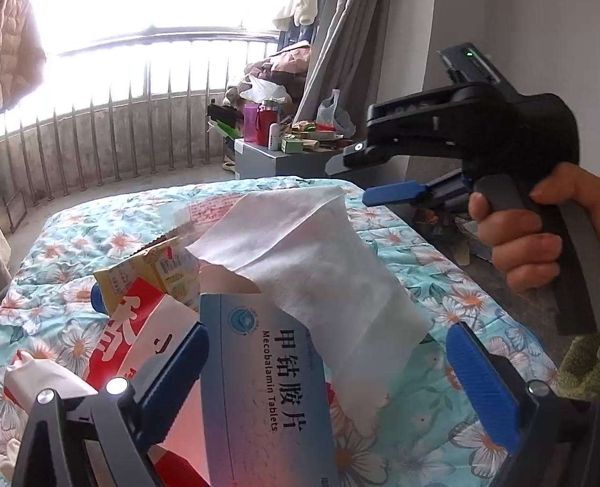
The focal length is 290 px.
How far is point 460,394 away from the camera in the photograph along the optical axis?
19.6 centimetres

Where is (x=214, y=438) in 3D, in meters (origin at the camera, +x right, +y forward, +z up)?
(-0.047, 0.125, -0.102)

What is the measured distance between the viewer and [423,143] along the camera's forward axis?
0.157 meters

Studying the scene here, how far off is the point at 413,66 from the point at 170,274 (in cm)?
138.2

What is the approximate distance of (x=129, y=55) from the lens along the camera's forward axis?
1.486 metres

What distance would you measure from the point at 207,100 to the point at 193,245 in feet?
7.185

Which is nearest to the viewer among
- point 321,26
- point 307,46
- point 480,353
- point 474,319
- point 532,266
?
point 480,353

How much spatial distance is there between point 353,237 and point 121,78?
7.183 feet

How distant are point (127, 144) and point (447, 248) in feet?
7.254

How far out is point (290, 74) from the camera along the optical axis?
1.473m

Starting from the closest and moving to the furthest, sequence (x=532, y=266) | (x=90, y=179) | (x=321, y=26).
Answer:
(x=532, y=266), (x=321, y=26), (x=90, y=179)

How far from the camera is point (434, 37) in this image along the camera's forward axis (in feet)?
3.231

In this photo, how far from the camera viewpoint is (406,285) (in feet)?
1.081

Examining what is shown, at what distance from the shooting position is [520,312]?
36.99 inches

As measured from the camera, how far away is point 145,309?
0.189 m

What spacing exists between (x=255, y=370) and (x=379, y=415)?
0.348 feet

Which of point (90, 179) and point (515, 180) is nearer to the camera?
point (515, 180)

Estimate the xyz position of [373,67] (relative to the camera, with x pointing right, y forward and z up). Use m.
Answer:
(0.365, 1.293, 0.920)

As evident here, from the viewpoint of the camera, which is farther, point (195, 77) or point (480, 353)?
point (195, 77)

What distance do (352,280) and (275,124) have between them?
1002 millimetres

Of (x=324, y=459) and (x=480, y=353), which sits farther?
(x=324, y=459)

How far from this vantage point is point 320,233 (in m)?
0.219

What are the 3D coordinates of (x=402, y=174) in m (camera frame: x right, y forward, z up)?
(0.499, 1.354, 0.344)
